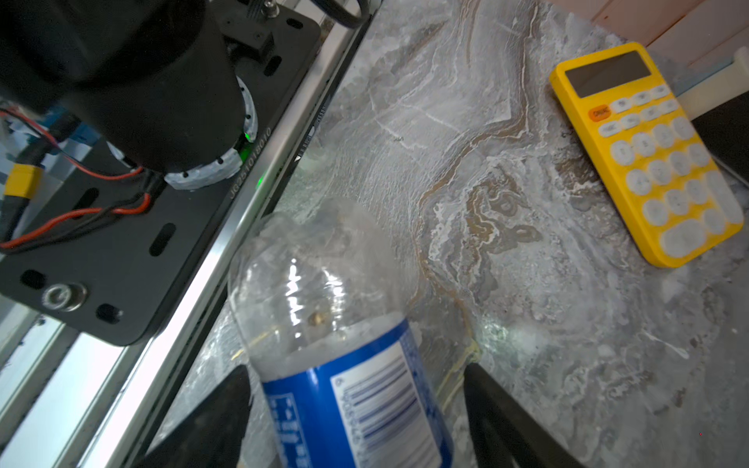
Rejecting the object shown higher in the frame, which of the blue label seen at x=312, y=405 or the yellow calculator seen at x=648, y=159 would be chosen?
the blue label

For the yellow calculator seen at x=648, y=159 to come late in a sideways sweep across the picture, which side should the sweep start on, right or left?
left

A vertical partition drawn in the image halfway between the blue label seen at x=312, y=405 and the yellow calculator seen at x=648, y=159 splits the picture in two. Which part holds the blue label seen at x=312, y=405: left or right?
left

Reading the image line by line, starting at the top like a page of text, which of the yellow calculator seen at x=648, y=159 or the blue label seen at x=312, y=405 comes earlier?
the yellow calculator

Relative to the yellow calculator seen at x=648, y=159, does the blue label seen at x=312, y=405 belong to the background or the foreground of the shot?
the foreground

